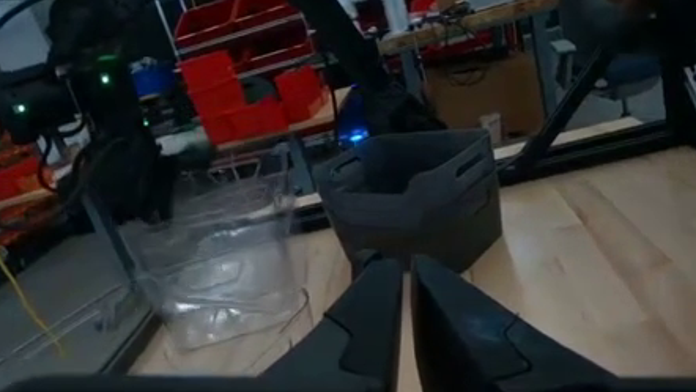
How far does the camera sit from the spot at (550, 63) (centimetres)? 239.3 cm.
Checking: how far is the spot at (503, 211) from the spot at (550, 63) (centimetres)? Estimated: 198.7 cm.
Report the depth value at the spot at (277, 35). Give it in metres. Maybe 3.611 m.
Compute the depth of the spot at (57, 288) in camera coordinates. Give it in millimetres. The camera is 3518 mm from the spot at (57, 288).
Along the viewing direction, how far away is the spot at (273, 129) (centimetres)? Close to 217.9 cm.
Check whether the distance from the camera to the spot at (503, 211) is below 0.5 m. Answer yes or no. no
